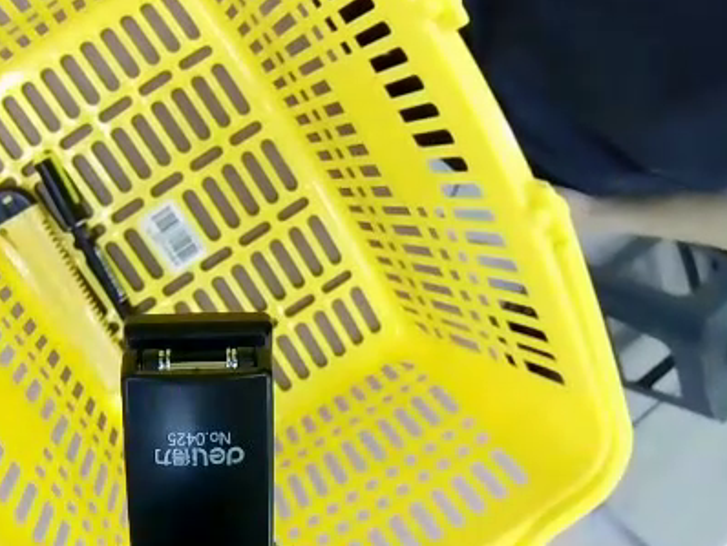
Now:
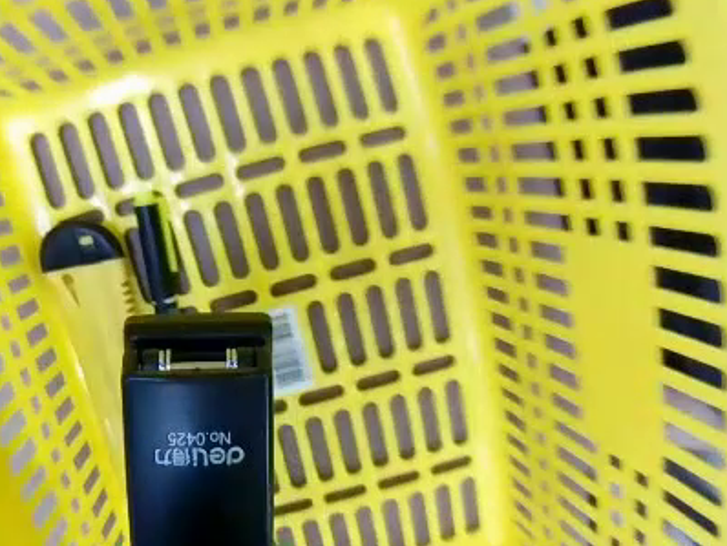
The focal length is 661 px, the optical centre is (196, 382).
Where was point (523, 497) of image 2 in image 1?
[399, 285]
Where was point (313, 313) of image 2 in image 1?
[188, 199]
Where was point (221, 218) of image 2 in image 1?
[99, 153]
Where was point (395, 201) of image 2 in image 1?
[220, 99]
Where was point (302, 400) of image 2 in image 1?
[203, 267]
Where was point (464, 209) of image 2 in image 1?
[269, 84]
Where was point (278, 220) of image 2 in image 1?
[140, 141]
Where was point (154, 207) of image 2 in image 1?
[48, 161]
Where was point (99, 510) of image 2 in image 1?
[78, 394]
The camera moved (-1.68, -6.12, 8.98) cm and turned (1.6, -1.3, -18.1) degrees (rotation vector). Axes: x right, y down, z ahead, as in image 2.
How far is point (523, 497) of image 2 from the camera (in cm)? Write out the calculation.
In image 1: (399, 285)
Lens distortion: too large to triangulate
Estimated depth: about 28.9 cm
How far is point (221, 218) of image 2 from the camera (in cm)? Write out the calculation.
In image 1: (99, 153)
Lens distortion: too large to triangulate
Estimated depth: about 28.1 cm
